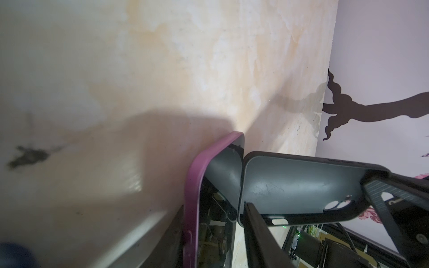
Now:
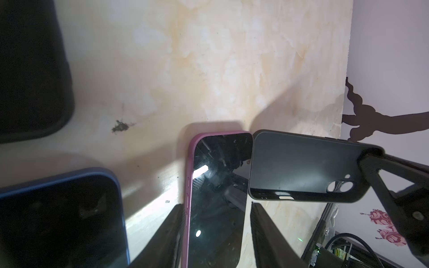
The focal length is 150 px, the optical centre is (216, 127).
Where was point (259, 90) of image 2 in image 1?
[253, 81]
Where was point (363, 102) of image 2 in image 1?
[342, 92]
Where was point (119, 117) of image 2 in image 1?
[24, 140]
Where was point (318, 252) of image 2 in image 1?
[298, 236]
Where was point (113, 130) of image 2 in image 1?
[12, 166]
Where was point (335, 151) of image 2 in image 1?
moved
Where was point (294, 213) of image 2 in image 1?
hidden
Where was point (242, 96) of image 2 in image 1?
[234, 89]
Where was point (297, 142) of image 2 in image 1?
moved
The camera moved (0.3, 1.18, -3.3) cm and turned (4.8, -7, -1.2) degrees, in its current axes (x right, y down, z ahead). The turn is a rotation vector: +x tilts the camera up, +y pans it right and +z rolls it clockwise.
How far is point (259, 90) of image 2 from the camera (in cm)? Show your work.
Match in image 1: (253, 81)
Lens distortion: small
Without the rotation = (253, 81) rotated by (-4.8, 7, 1.2) degrees = (273, 94)
Disparity in x = 273 - 259 = 14 px
Pixels from centre = 273 - 216 = 57 px
Depth = (focal length × move right - pixels from centre × move ahead) / disparity = (150 × 0.3 - 57 × (-3.3)) / 14 = (45 - (-188.1)) / 14 = 233.1 / 14 = 16.6 cm
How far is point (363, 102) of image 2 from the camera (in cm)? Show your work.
Match in image 1: (342, 92)
Lens distortion: small
Without the rotation = (342, 92) rotated by (-4.8, 7, 1.2) degrees = (375, 105)
Disparity in x = 375 - 363 = 12 px
Pixels from centre = 375 - 216 = 159 px
Depth = (focal length × move right - pixels from centre × move ahead) / disparity = (150 × 0.3 - 159 × (-3.3)) / 12 = (45 - (-524.7)) / 12 = 569.7 / 12 = 47.5 cm
